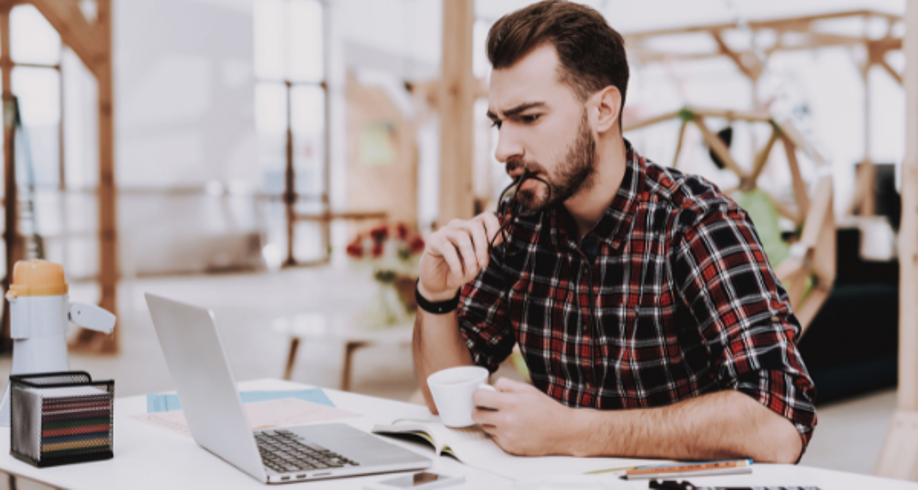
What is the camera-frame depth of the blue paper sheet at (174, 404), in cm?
138.1
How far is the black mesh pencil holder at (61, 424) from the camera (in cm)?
99.6
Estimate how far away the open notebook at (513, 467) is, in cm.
102.1
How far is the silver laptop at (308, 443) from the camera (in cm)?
96.9
